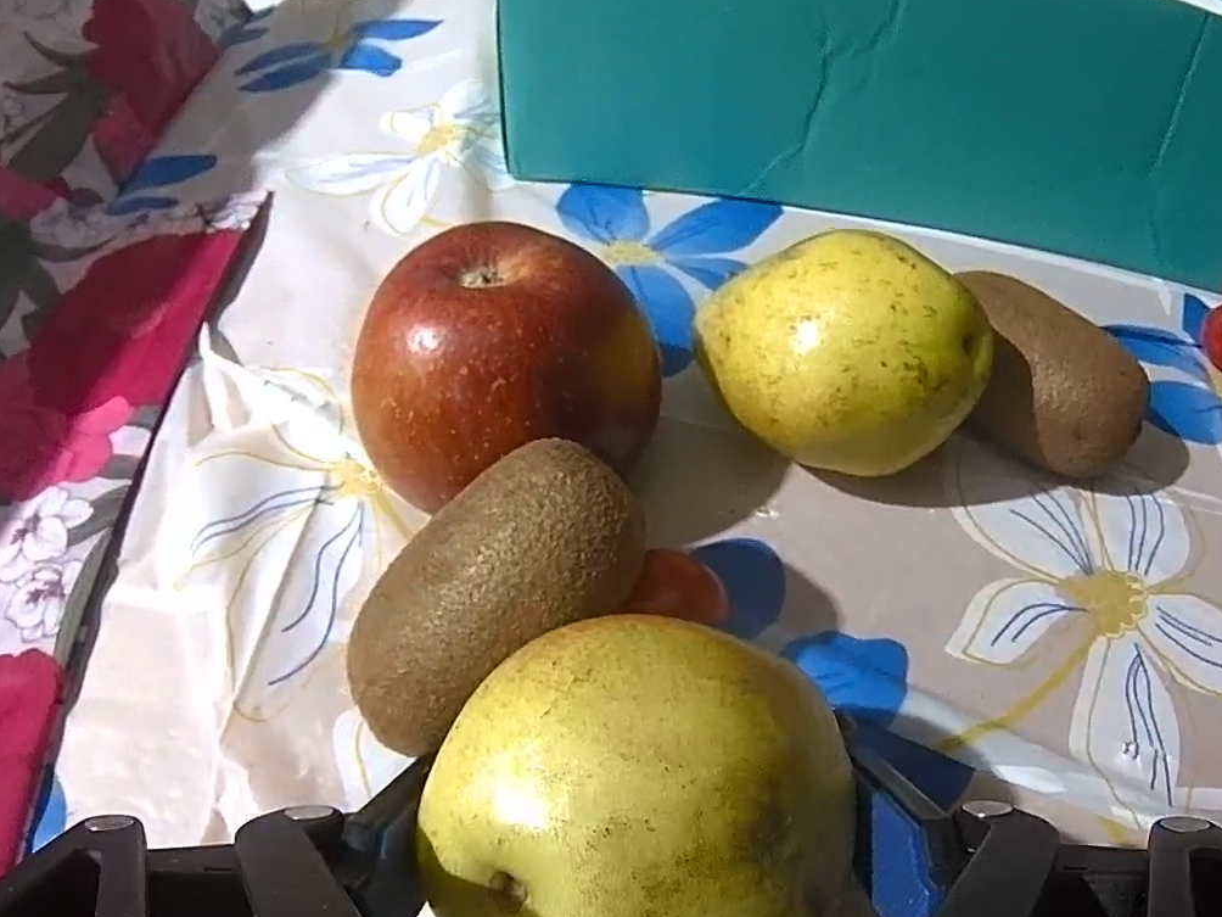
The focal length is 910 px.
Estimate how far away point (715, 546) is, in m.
0.213
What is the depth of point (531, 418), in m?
0.178
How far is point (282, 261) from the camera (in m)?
0.277
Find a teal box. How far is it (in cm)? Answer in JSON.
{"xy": [724, 14], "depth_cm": 25.0}
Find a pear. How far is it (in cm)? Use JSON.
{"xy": [846, 348], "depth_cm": 18.6}
